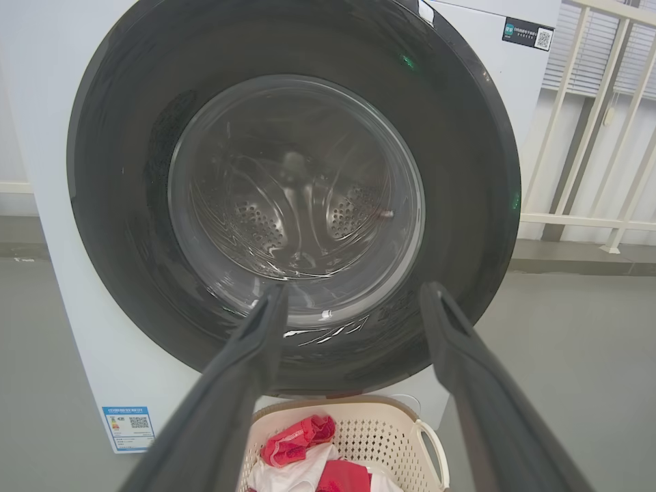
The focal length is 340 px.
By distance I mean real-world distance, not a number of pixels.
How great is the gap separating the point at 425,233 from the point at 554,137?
4.167 ft

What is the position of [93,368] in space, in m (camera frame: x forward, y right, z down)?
(0.499, -0.347, 0.182)

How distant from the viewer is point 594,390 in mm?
821

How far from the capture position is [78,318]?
466mm

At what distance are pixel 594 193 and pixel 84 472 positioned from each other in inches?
74.92

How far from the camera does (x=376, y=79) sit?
1.211 feet

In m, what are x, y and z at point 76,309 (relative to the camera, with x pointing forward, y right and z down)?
(0.461, -0.340, 0.087)

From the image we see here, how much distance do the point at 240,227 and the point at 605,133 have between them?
5.212 ft

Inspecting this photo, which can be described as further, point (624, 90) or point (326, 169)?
point (624, 90)

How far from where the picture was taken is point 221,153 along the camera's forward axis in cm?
44.0

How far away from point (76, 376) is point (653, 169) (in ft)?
7.057

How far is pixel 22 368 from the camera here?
0.680 m

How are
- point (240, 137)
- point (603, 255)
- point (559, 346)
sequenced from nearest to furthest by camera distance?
point (240, 137), point (559, 346), point (603, 255)

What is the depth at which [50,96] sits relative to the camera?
14.81 inches

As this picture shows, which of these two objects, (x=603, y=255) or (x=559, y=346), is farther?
(x=603, y=255)

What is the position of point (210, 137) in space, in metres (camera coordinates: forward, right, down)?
(0.423, -0.144, -0.134)

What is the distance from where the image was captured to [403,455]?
566 mm

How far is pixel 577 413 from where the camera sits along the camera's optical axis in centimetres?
74.0

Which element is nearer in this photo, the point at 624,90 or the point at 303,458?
the point at 303,458

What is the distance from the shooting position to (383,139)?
42.3 cm

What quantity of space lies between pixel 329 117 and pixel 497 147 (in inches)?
7.93

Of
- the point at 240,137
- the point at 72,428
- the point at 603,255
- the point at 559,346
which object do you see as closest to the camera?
the point at 240,137

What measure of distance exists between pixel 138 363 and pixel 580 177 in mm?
1708
